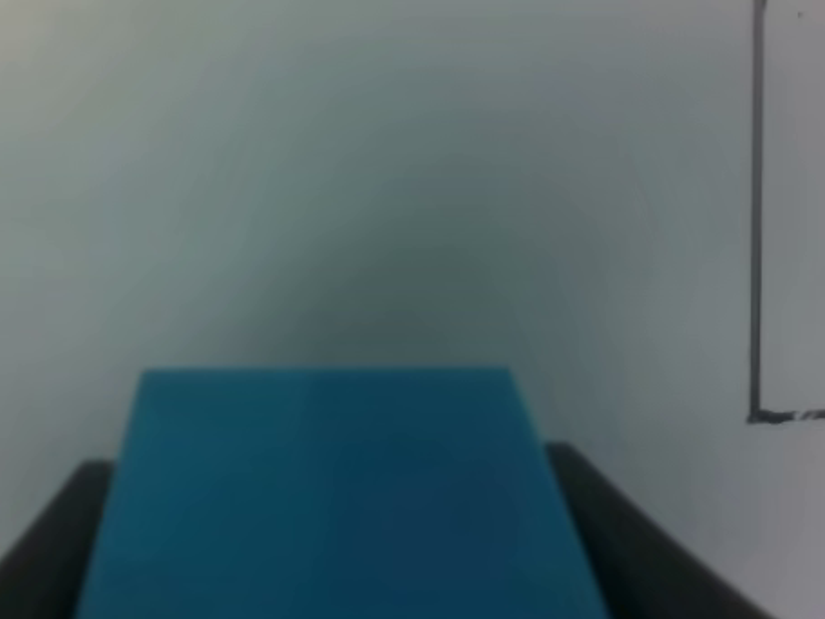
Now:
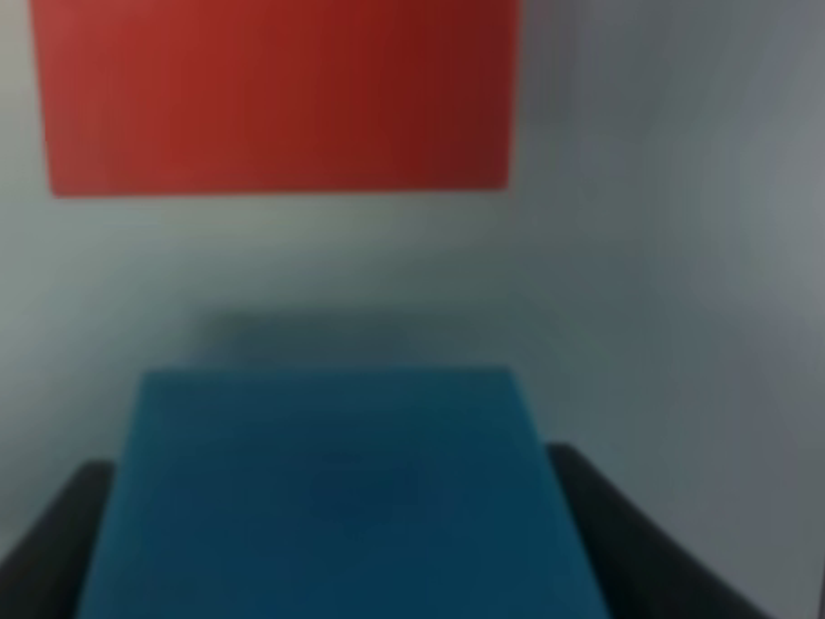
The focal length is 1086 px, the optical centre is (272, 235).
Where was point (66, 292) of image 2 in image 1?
out of view
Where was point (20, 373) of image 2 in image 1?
out of view
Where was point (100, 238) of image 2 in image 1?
out of view
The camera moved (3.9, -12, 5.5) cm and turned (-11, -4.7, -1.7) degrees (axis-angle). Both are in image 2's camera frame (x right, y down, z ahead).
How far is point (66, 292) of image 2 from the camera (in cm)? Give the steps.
Same point in image 1: out of view, so can't triangulate
Estimated depth: about 14.4 cm
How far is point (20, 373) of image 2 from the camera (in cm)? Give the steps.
Same point in image 1: out of view, so can't triangulate
Estimated depth: about 14.8 cm
